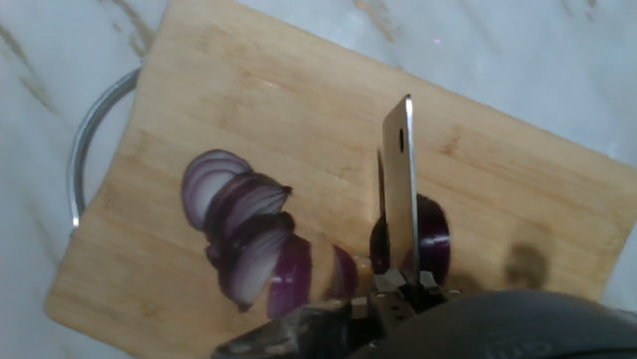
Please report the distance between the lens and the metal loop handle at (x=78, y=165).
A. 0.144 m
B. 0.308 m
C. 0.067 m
B.
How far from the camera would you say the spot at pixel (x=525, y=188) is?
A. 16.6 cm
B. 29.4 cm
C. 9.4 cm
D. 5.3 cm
B.
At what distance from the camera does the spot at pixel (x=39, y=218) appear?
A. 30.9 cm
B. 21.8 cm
A.
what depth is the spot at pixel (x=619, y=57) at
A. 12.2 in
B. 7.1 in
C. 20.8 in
A.
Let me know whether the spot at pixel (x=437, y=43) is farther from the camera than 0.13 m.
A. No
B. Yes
B.
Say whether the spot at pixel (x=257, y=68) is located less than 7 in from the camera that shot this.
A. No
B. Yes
A.
